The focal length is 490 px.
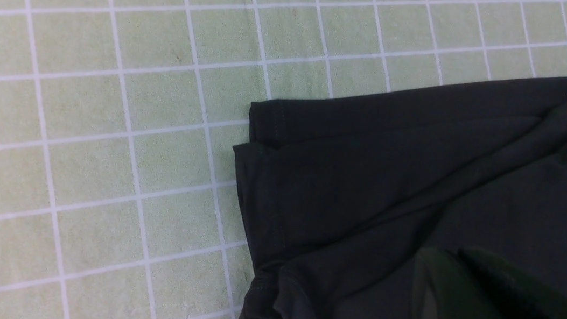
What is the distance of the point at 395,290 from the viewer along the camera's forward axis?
311 millimetres

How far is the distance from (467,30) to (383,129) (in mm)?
118

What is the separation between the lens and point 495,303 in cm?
9.5

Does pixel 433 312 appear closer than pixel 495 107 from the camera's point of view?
Yes

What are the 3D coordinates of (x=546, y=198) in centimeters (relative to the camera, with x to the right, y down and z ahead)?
(19.2, 2.8, 36.4)

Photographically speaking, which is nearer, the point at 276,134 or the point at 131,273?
the point at 131,273

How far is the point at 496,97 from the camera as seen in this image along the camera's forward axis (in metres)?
0.395

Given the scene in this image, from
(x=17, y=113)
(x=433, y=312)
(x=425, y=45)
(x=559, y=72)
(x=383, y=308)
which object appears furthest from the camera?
(x=559, y=72)

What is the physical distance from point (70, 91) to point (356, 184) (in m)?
0.194

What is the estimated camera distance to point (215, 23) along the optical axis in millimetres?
322

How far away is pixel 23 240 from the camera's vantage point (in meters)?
0.270

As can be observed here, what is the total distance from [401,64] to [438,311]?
11.86 inches

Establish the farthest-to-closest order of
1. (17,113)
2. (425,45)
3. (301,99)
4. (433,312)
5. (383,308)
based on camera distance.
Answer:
1. (425,45)
2. (301,99)
3. (383,308)
4. (17,113)
5. (433,312)

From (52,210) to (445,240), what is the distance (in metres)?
0.250

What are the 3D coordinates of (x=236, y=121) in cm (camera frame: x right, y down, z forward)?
(-3.1, -2.5, 32.1)

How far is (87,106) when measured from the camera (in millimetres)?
289

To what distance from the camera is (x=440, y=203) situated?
35.1cm

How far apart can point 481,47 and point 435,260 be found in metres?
0.337

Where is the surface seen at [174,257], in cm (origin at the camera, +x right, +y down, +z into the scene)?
(-6.8, 6.1, 29.8)

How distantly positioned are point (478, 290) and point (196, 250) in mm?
228

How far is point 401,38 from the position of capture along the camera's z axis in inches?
14.71

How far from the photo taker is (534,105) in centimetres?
40.8

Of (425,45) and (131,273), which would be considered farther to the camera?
(425,45)
